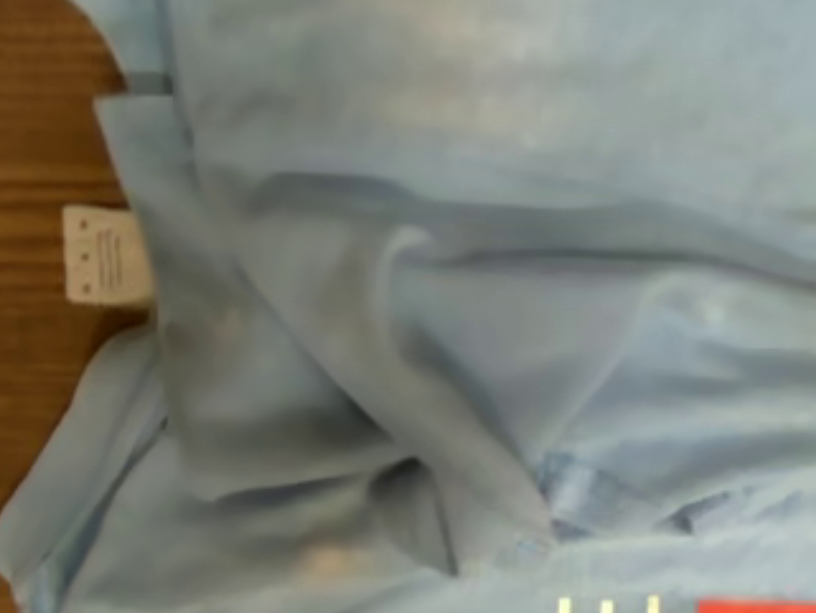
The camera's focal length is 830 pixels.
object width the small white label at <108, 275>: 2.2 cm
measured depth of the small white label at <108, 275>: 22.4 cm
